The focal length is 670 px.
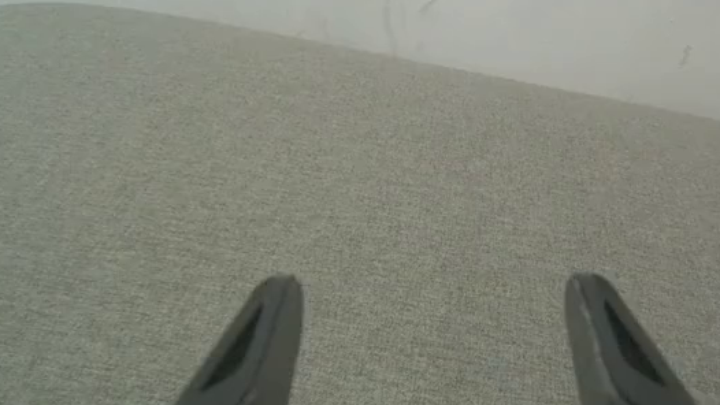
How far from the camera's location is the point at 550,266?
0.932ft

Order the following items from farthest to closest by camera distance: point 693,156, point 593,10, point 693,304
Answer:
point 593,10, point 693,156, point 693,304

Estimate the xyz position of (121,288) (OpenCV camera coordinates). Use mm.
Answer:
(-89, 32, 271)

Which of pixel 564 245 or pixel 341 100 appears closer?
pixel 564 245

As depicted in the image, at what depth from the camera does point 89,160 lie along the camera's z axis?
34.0 cm

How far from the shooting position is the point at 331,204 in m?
0.31

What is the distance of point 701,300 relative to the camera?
0.891ft

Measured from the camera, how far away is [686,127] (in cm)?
42.3

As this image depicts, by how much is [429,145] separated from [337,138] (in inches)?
1.92

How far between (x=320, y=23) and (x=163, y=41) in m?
0.20

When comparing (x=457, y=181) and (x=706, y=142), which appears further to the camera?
(x=706, y=142)

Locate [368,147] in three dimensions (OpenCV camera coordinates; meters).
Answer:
(0.005, -0.029, 0.361)

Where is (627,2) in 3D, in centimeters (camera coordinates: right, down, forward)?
(22.7, -17.2, 55.3)

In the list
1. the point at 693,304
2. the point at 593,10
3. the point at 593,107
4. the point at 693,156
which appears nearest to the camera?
the point at 693,304

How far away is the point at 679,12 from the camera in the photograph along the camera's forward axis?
21.45 inches

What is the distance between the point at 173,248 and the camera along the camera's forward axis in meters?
0.29

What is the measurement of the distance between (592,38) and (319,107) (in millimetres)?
302

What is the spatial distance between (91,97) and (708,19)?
1.563 feet

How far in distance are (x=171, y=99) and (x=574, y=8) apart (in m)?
0.35

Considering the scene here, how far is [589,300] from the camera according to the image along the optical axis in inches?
3.75

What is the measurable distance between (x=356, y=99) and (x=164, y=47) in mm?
141

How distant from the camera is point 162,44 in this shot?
47.3 cm
